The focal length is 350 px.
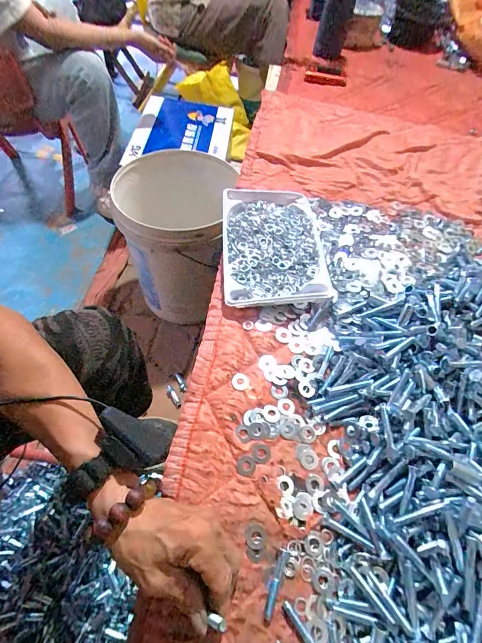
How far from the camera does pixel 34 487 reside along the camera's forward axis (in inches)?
29.13

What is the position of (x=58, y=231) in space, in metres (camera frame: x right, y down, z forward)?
(-0.593, -0.292, 1.146)

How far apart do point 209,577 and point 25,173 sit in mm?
1382

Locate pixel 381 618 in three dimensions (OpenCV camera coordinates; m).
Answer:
(0.129, 0.272, 0.325)

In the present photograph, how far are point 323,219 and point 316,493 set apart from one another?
0.428m

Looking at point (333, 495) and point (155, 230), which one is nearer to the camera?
point (333, 495)

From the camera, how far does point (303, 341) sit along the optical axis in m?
0.490

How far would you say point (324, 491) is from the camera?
15.37 inches

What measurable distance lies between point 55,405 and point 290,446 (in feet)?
0.841

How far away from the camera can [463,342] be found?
17.98 inches

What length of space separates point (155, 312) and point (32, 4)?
69.3 cm

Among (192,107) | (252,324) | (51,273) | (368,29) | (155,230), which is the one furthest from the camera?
(51,273)

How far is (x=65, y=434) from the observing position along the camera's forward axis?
329 millimetres

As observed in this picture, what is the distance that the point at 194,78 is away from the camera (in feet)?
3.725

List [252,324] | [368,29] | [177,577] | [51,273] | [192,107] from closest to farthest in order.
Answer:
[177,577]
[252,324]
[368,29]
[192,107]
[51,273]

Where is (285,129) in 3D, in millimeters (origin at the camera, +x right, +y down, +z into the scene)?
(90, -387, 711)

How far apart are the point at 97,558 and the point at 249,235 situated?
65.0 centimetres

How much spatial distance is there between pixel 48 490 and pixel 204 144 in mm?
968

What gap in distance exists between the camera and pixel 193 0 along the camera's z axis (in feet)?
3.003

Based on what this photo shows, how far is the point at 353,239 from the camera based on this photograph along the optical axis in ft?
1.876

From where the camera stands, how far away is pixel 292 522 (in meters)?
0.371

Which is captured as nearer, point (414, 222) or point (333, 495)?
point (333, 495)

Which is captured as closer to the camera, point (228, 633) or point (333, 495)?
point (228, 633)
